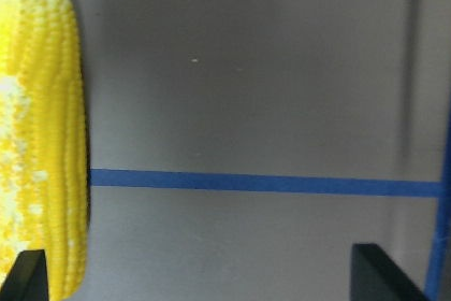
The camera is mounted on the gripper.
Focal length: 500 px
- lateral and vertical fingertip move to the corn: 7.0 cm to the left / 2.9 cm up
